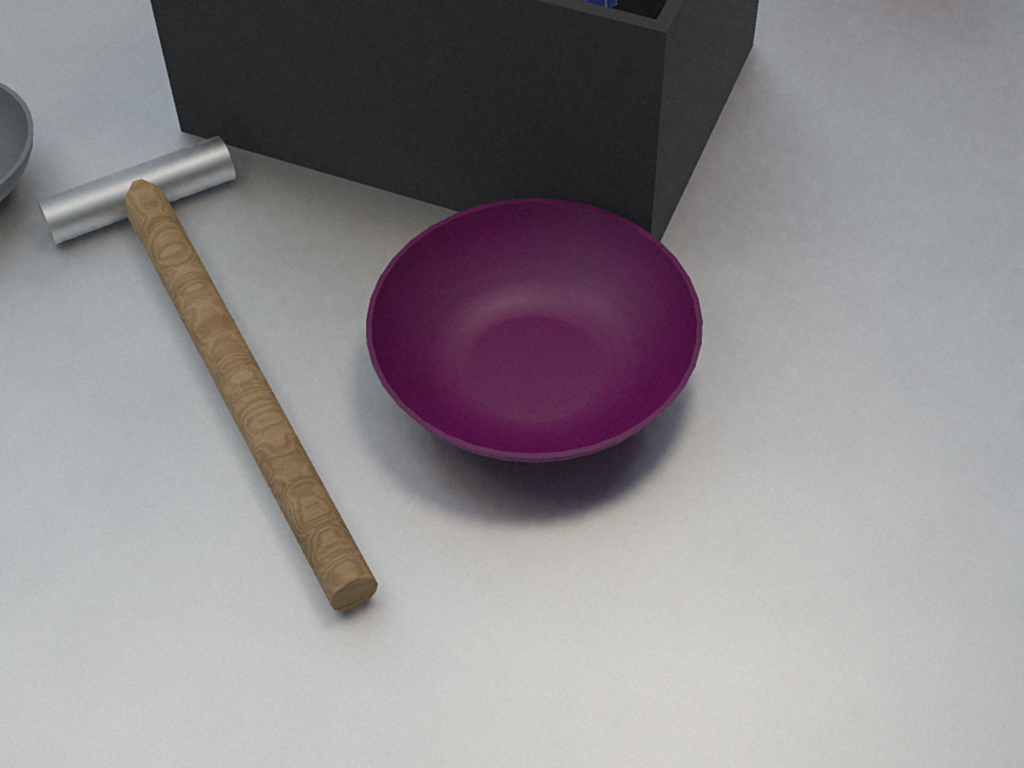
Check whether the distance from the camera to the bowl @ 534,329 is below 200 centimetres.
Yes
Check whether the distance from the camera to the hammer @ 220,345 is below 40 centimetres.
No
Check whether the distance from the camera to point 493,380 is below 38 centimetres.
No
Check whether the distance from the camera to point 985,224 is below 60 centimetres.
No
Check whether the distance from the camera to point 784,145 is below 65 centimetres.
No
Check whether the distance from the camera to point 527,102 is below 200 centimetres.
Yes
How far is point 11,168 from where the picture was taken? No need to be exact. Don't use digits.
Ninety-eight centimetres
